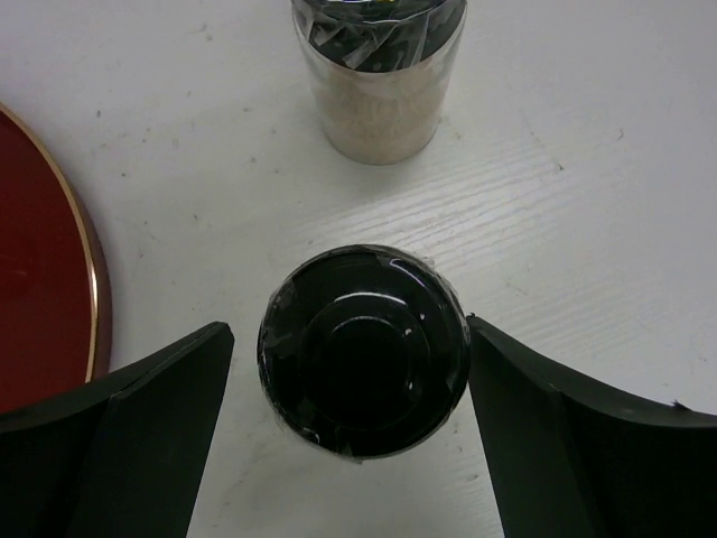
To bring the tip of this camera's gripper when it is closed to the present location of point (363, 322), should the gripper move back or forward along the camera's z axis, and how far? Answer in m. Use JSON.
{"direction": "back", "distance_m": 0.036}

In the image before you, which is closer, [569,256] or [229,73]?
[569,256]

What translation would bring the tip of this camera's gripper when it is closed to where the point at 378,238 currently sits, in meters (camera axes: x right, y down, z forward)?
(0.014, -0.037, 0.080)

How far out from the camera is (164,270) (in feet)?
0.758

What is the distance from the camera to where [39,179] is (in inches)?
8.96

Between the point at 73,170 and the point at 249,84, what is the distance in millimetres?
108

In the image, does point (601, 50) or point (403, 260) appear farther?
point (601, 50)

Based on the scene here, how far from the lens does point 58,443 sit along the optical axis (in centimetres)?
6.7

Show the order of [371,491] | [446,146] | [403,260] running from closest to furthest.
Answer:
[403,260], [371,491], [446,146]

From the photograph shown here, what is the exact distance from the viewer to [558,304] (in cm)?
22.0

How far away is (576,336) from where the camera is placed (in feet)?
0.715

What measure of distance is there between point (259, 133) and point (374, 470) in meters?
0.185

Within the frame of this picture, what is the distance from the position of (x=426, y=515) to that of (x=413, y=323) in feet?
0.465

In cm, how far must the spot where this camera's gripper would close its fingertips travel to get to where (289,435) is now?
9.6

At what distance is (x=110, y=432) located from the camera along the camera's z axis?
0.080 meters

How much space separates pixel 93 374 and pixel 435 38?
206mm

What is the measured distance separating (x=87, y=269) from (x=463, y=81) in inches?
8.47

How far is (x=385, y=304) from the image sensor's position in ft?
0.375

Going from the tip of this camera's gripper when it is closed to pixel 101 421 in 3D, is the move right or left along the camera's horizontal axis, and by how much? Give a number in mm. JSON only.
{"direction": "left", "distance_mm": 41}

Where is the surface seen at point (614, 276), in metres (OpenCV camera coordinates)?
(0.128, 0.002, 0.221)

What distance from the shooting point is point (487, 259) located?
0.225m

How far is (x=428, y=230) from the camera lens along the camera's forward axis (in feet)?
0.749

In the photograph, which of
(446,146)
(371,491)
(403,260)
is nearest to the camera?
(403,260)

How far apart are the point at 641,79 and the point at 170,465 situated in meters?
0.281

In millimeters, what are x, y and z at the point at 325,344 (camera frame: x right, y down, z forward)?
(-9, 18, 113)

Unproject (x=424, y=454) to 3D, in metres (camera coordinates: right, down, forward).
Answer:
(0.031, 0.088, 0.213)
